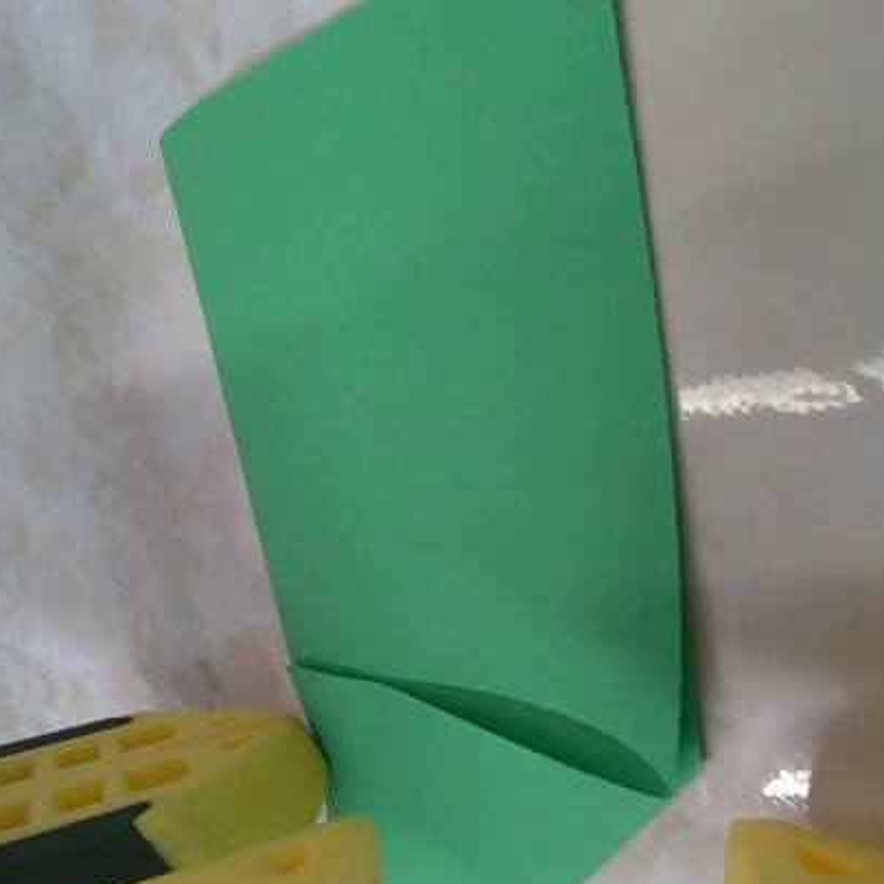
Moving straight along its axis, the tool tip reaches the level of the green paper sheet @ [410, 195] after 0.053 m.
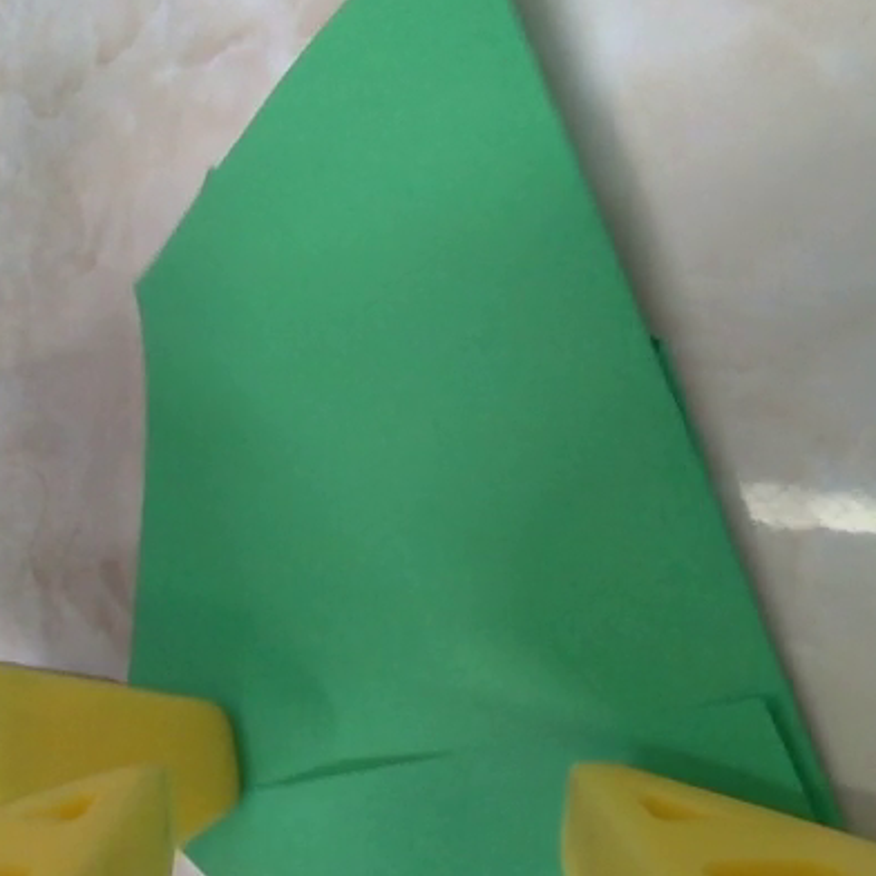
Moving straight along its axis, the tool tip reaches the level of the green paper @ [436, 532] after 0.033 m.
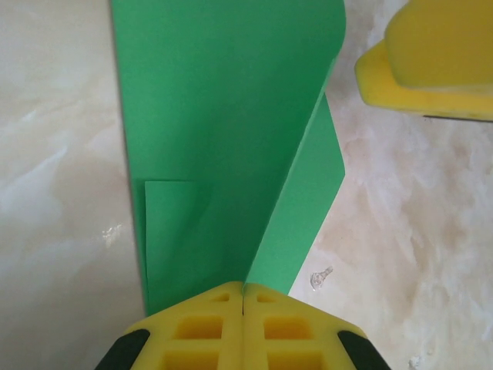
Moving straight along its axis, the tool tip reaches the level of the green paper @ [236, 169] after 0.035 m.
